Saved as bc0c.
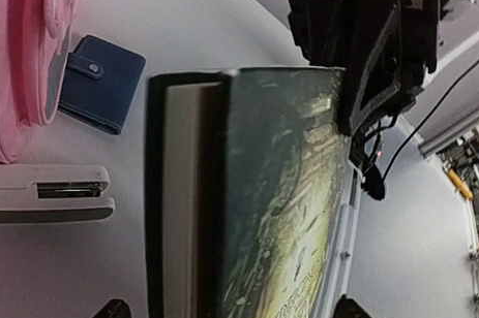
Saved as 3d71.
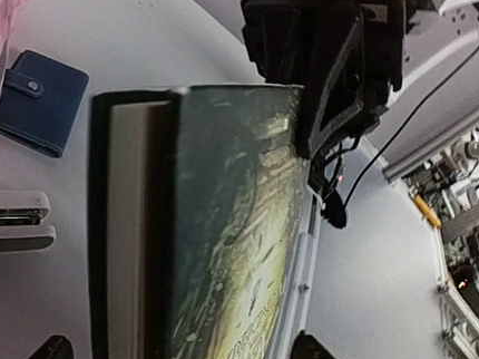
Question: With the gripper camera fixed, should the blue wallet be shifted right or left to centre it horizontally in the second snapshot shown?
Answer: Right.

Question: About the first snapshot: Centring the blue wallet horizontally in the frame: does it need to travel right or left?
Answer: Right.

